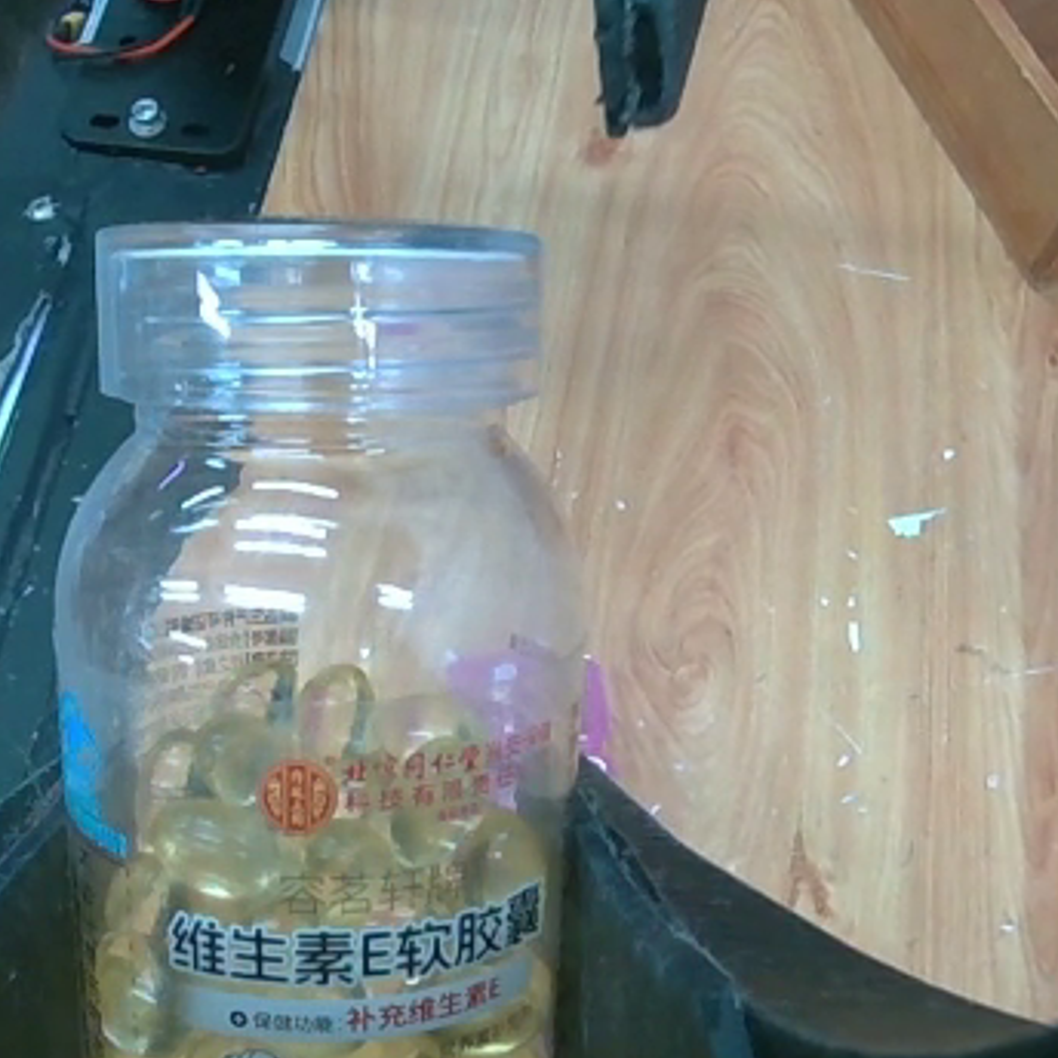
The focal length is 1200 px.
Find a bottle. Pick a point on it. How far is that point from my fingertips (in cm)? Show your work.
Where the fingertips would meet: at (329, 780), depth ≈ 14.9 cm
Bottle: at (318, 601), depth ≈ 9.1 cm
Ahead = object depth − fingertip depth = 9.1 − 14.9 = -5.8 cm
Right of the fingertips ≈ 0.2 cm
Down from the fingertips ≈ -2.1 cm
Total distance = √(ahead² + right² + down²) = √((-5.8)² + 0.2² + (-2.1)²) = 6.2 cm
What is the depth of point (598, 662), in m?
0.351
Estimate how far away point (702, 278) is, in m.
0.401
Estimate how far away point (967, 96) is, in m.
0.392
